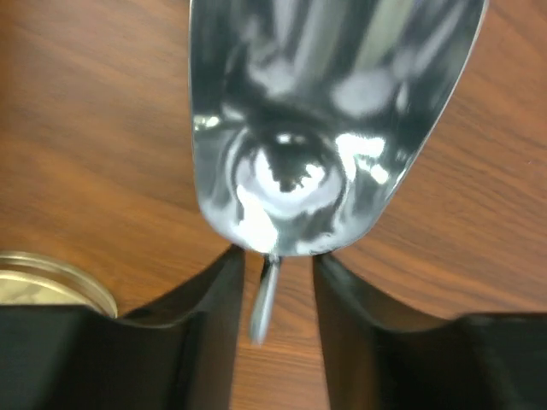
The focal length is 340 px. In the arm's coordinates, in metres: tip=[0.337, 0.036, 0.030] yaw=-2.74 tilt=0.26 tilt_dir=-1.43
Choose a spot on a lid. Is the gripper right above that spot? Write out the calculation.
Lid: pixel (32, 279)
Where the gripper would land: (274, 222)
Gap right in the image ≈ -0.121 m
Gap up in the image ≈ -0.022 m
Image right, in the arm's axes = (cos(yaw), sin(yaw)) = (cos(-2.74), sin(-2.74)) = (-0.920, -0.391)
Image up, in the arm's axes = (-sin(yaw), cos(yaw)) = (0.391, -0.920)
Move = gap right * image right + gap up * image up = -0.121 * (-0.920, -0.391) + (-0.022) * (0.391, -0.920) = (0.103, 0.068) m
New position = tip + move = (0.337, 0.036) + (0.103, 0.068) = (0.440, 0.104) m
Distance to move = sqrt(0.103^2 + 0.068^2) = 0.123 m
Lined up (within 0.02 m)? 0.123 >= 0.02, so no
